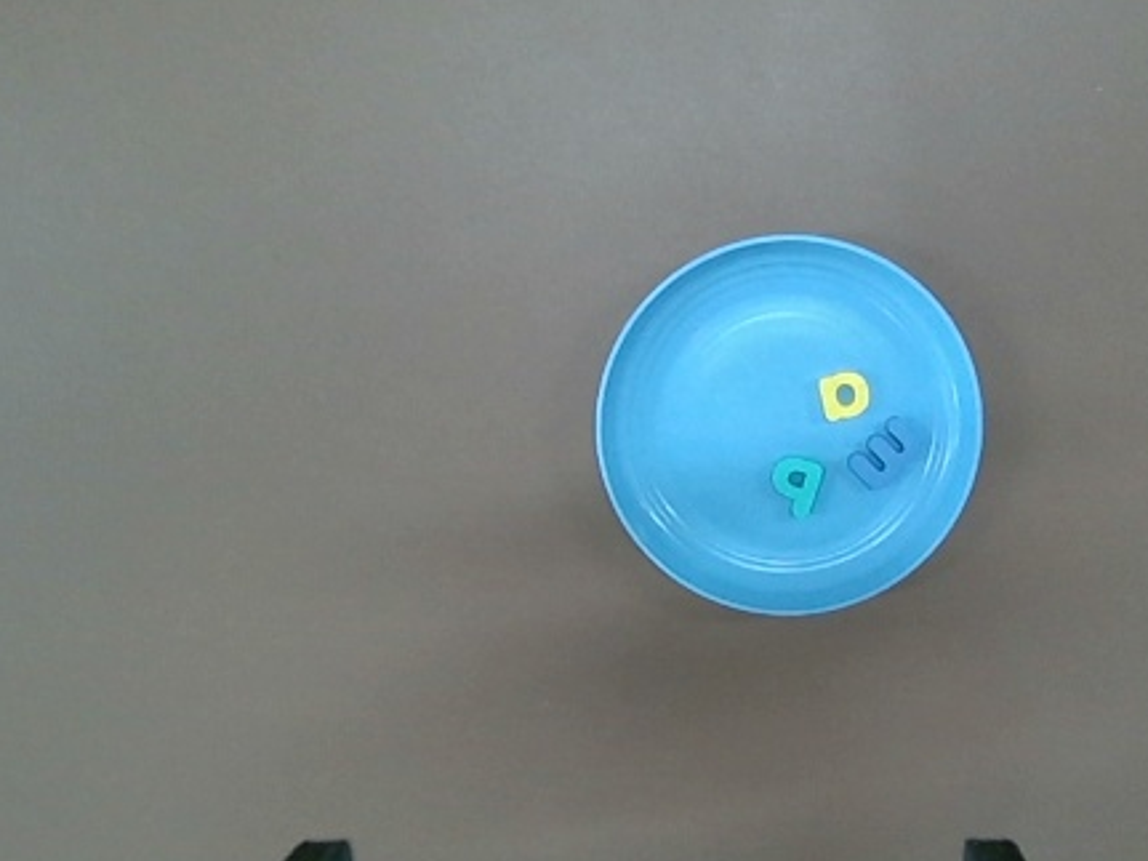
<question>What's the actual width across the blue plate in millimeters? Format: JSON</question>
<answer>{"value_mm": 195}</answer>
